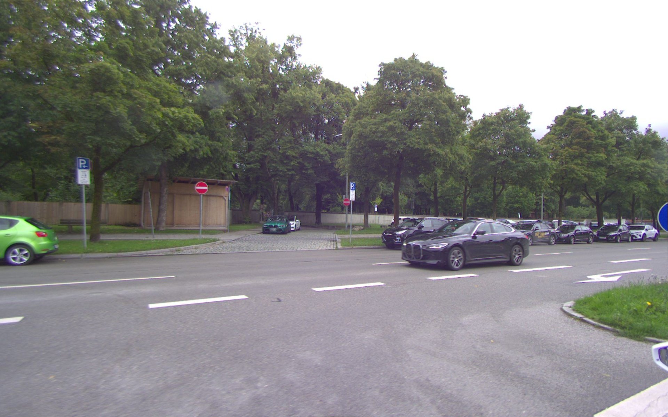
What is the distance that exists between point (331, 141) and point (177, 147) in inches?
860

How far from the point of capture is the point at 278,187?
192 ft

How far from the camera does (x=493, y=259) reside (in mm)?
10762

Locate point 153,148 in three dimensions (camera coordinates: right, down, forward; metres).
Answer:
(-7.95, -2.63, 14.87)

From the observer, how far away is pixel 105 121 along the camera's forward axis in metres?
12.2

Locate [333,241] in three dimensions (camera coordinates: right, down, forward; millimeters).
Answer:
(-161, 1636, 19276)

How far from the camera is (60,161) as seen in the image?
70.4 ft

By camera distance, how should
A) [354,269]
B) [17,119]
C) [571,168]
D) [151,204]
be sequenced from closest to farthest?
[354,269] → [17,119] → [151,204] → [571,168]

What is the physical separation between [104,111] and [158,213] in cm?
1113

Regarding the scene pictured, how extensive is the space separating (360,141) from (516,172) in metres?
13.0

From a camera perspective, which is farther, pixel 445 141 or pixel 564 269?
pixel 445 141

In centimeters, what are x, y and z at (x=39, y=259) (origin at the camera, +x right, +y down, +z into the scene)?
(-931, 145, 1072)

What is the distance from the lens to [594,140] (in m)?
28.1

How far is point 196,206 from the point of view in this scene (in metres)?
27.1

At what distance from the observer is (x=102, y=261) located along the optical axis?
1059 centimetres

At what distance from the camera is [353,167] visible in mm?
22578

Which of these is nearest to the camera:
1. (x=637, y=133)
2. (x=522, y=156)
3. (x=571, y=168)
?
(x=522, y=156)

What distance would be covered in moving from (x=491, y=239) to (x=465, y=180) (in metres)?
22.9

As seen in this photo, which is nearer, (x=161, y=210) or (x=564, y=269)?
(x=564, y=269)

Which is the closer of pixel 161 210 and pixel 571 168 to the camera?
pixel 161 210

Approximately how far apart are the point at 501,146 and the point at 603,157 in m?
12.4

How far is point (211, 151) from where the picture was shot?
21.2 meters

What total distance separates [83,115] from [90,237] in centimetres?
491
